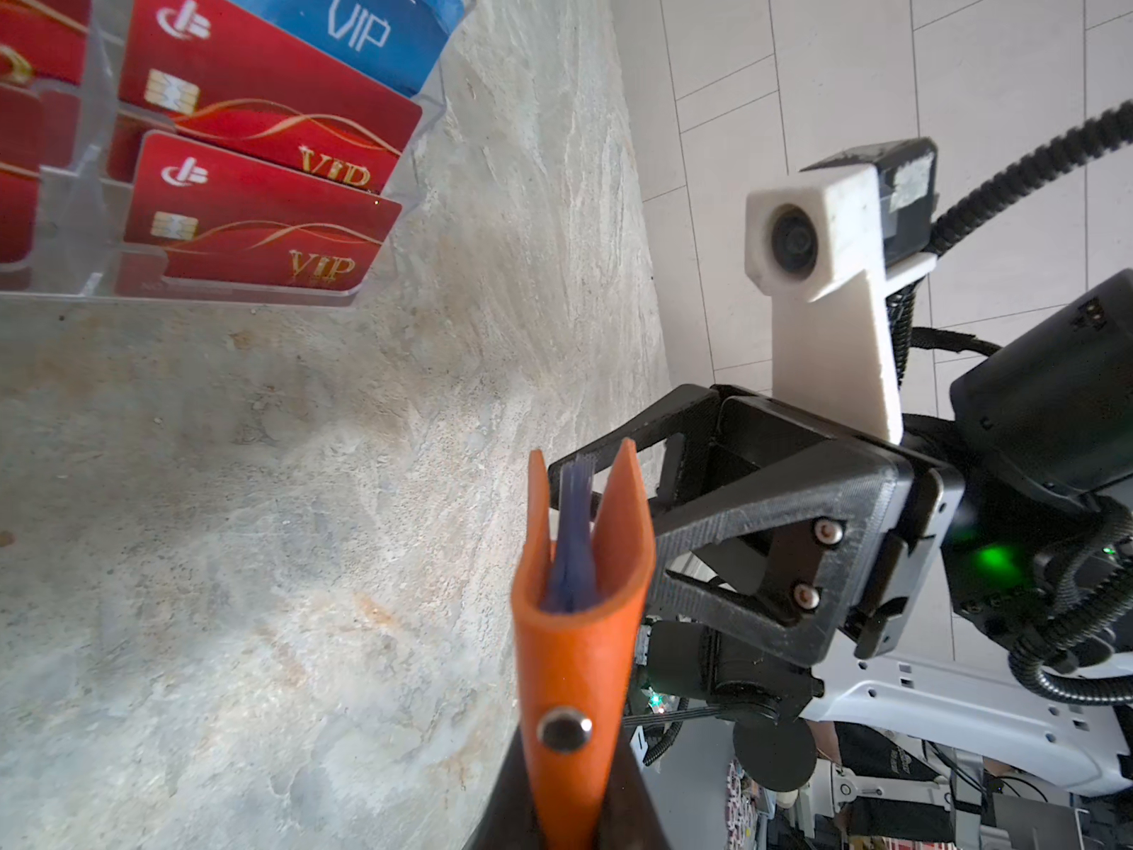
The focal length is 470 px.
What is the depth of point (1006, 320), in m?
0.53
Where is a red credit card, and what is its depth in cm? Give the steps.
Pixel: (244, 219)
Endpoints: (241, 282), (275, 166)
Size in the image = sqrt((275 - 241)^2 + (282 - 166)^2) = 121 px
Physical size: about 4.3 cm
Depth = focal length * physical size / size in the image = 470 * 4.3 / 121 = 16.7 cm
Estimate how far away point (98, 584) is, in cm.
14.3
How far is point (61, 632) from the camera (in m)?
0.14
